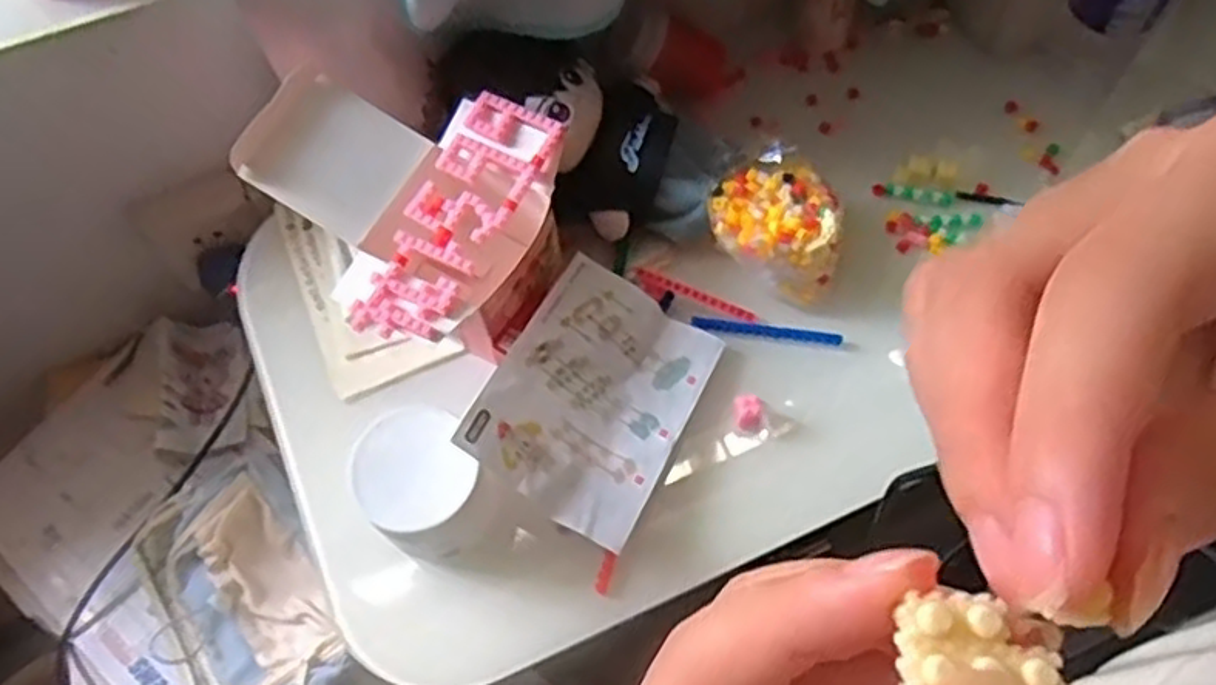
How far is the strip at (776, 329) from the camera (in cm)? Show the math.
Endpoints: (690, 323), (844, 341)
Real size ≈ 10.6 cm
Size in the image = √((844 − 690)² + (341 − 323)²) = 155 px
Focal length ≈ 900 px
Depth = focal length × real size ÷ size in the image = 900 × 10.6 ÷ 155 = 61.5 cm
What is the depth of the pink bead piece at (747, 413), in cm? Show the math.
Endpoints: (748, 393), (748, 433)
Real size ≈ 2.6 cm
Size in the image = 433 − 393 = 40 px
Depth = focal length × real size ÷ size in the image = 900 × 2.6 ÷ 40 = 58.5 cm
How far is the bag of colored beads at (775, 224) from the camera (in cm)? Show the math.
Endpoints: (721, 179), (835, 270)
Real size ≈ 10.1 cm
Size in the image = √((835 − 721)² + (270 − 179)²) = 146 px
Depth = focal length × real size ÷ size in the image = 900 × 10.1 ÷ 146 = 62.3 cm
